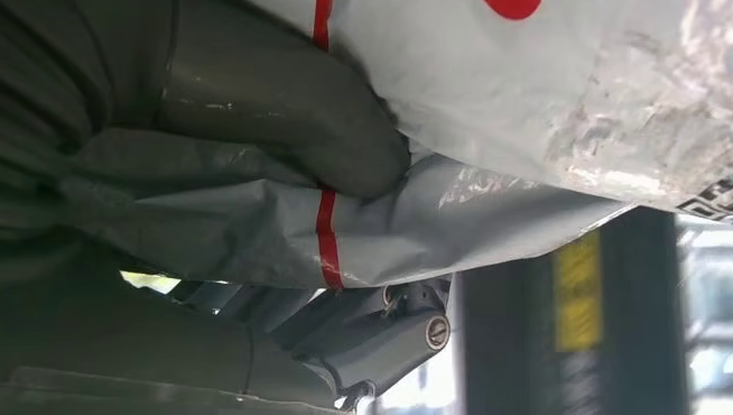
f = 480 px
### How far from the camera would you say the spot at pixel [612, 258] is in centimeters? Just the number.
25.0

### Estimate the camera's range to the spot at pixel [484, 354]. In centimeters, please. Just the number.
24.9

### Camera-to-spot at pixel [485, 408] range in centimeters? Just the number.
24.3

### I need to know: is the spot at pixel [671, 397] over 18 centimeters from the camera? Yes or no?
Yes

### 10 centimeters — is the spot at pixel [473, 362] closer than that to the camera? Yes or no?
No

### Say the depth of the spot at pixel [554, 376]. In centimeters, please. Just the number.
24.2

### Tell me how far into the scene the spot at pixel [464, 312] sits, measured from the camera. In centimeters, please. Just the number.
25.4

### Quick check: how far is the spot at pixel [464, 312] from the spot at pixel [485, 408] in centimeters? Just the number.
5.1

